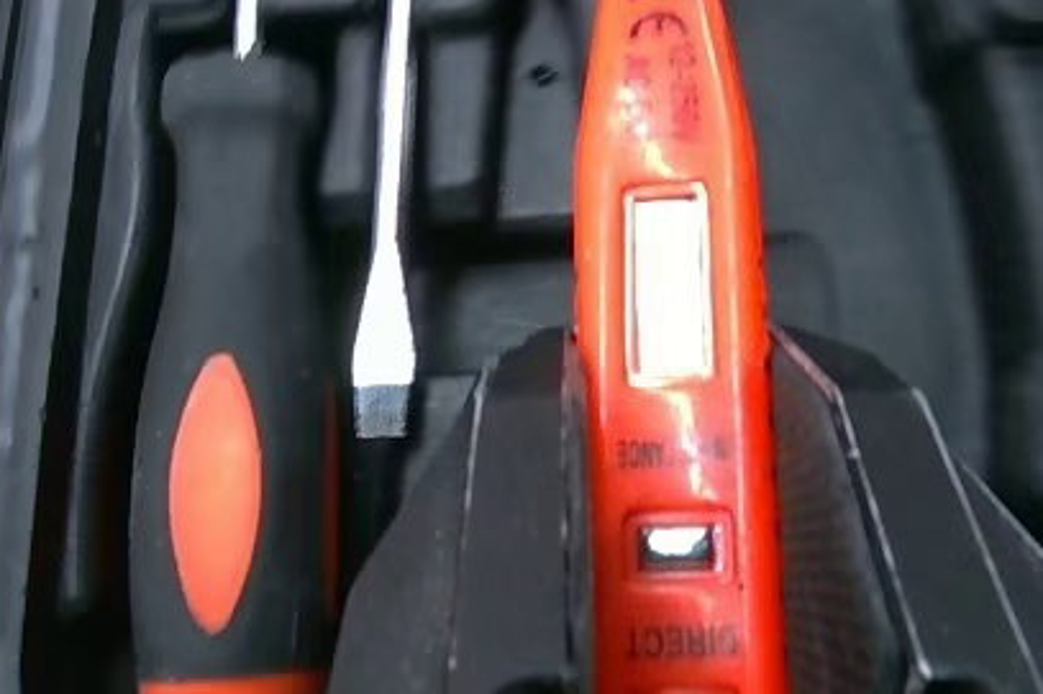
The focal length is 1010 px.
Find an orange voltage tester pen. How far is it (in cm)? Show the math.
Location: (672, 265)
Opposite edges: (578, 297), (765, 289)
Span in pixels = sqrt((765 - 578)^2 + (297 - 289)^2) = 187 px
True span: about 1.8 cm
Distance = focal length * true span / span in pixels = 1010 * 1.8 / 187 = 9.7 cm
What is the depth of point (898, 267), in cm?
14.2
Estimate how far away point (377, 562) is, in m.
0.066
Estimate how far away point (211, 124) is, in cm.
13.1
